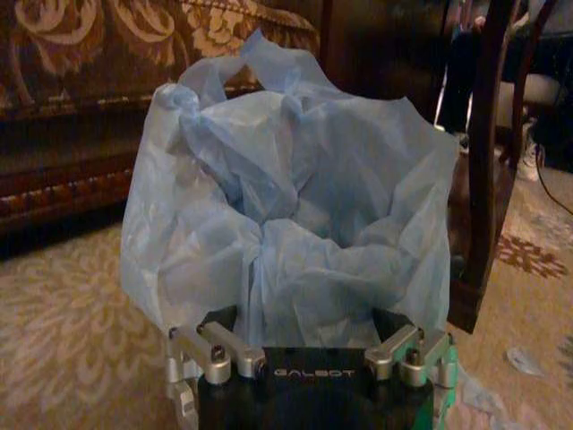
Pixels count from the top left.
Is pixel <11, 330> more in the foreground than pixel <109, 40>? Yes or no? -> yes
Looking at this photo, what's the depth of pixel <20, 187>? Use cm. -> approx. 58.4 centimeters
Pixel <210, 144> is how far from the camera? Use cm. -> approx. 26.5 centimeters
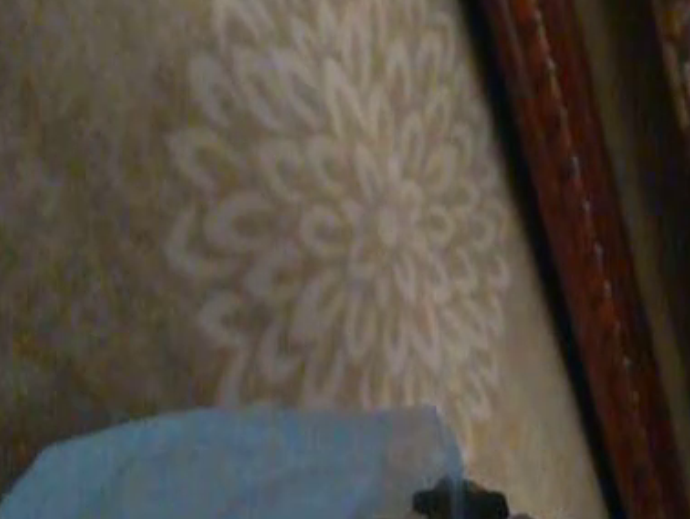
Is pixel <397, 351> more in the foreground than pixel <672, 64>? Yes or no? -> no
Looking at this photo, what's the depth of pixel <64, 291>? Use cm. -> approx. 40.0 centimeters
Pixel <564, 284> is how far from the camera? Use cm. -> approx. 67.7 centimeters
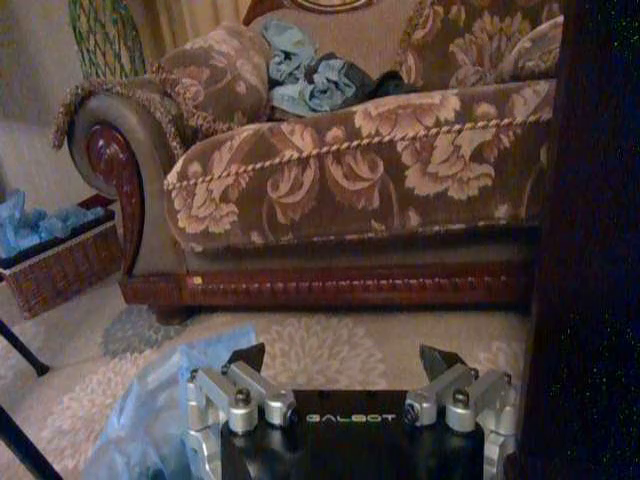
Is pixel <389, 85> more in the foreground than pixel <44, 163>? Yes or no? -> yes
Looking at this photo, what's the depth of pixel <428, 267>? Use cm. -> approx. 87.8 centimeters
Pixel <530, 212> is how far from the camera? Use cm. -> approx. 68.8 centimeters
